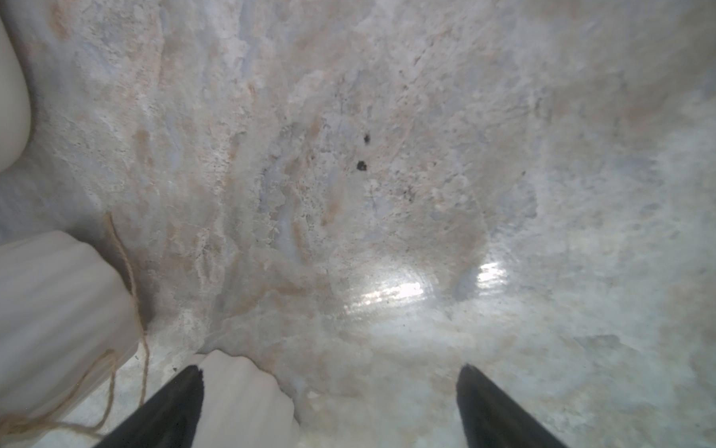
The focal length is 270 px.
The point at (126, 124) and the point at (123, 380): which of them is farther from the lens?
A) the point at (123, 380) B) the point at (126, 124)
A)
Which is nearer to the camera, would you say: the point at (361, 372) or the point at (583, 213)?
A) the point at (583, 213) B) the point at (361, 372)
A)
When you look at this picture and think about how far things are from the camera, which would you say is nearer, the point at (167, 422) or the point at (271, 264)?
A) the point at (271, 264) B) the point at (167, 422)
B)
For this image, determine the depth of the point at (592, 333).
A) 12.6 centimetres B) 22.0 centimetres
A)
